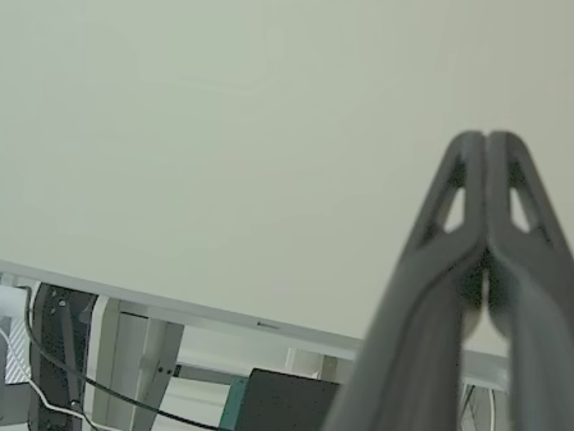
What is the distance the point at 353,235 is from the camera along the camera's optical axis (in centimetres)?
93.3

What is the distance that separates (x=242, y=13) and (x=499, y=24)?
30.0 centimetres

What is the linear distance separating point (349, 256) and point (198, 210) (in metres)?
0.218

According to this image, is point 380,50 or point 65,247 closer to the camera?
point 380,50

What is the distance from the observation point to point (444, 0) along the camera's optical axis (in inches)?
27.17

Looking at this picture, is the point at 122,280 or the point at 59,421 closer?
the point at 122,280

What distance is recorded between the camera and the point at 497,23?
0.693m

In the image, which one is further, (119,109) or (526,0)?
(119,109)

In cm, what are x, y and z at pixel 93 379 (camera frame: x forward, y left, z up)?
(123.0, 30.4, -26.4)

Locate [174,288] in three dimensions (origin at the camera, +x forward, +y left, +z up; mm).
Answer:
(1045, 156, -103)

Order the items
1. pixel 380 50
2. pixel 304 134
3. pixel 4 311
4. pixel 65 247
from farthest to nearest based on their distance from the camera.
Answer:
pixel 4 311
pixel 65 247
pixel 304 134
pixel 380 50

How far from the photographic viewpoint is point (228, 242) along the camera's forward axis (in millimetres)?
975

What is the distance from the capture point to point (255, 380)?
2308mm

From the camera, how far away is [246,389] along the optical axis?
2.253 meters

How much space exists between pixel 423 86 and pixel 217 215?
1.141ft

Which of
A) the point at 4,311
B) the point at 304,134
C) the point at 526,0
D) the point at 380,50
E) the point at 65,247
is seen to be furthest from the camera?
the point at 4,311

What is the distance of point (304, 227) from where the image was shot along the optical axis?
3.072 ft

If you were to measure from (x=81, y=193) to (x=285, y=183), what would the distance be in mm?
269

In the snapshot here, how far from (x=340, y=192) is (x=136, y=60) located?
0.301m

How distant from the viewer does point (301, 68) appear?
0.780m

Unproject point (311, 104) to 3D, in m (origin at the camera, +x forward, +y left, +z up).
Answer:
(0.809, -0.027, 0.139)

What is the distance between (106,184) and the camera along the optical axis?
3.081 ft

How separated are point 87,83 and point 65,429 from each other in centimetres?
81.3
